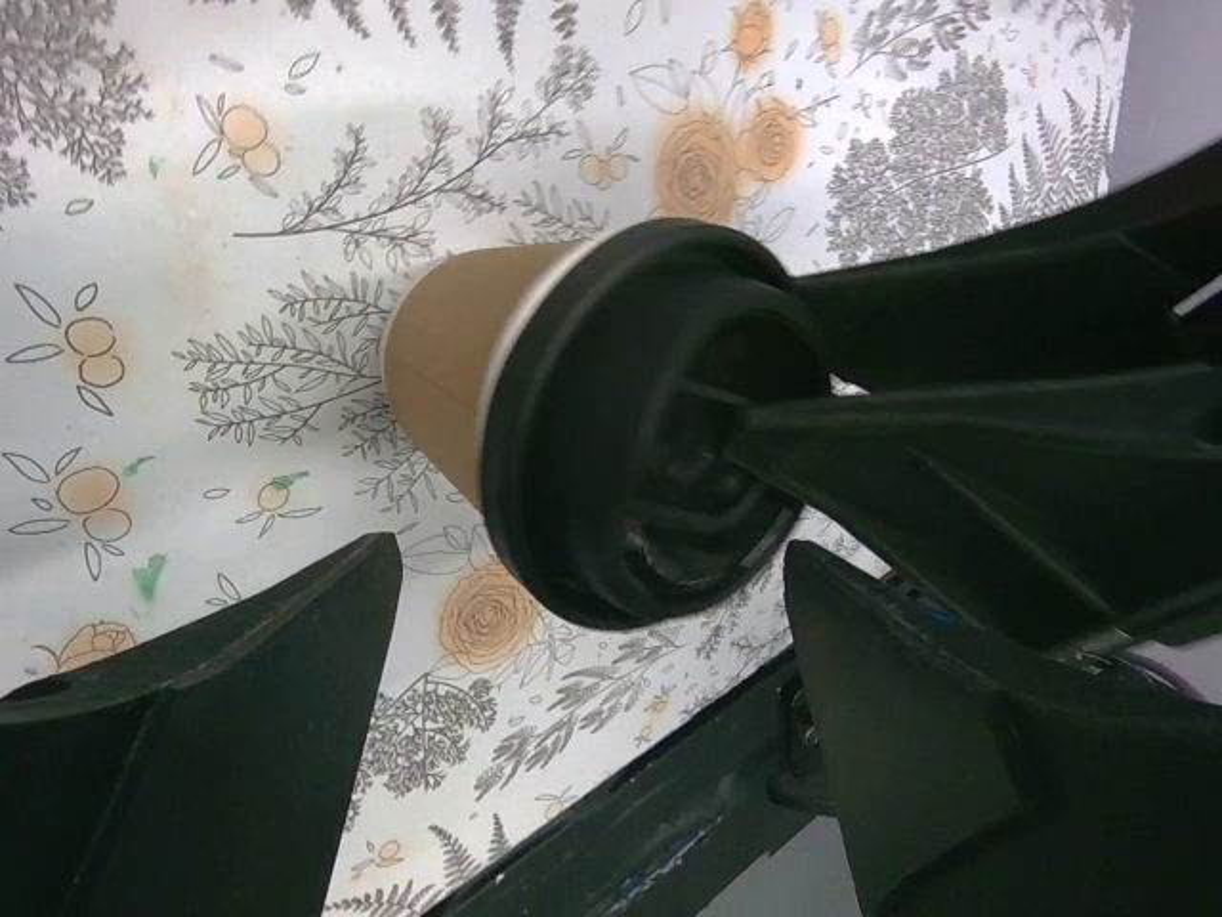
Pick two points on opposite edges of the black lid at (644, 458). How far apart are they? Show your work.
Real size ≈ 8.0 cm
Endpoints: (606, 627), (699, 224)
Size in pixels = sqrt((699 - 606)^2 + (627 - 224)^2) = 414 px
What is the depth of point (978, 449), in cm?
13.5
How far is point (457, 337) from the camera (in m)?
0.159
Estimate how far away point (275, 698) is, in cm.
9.6
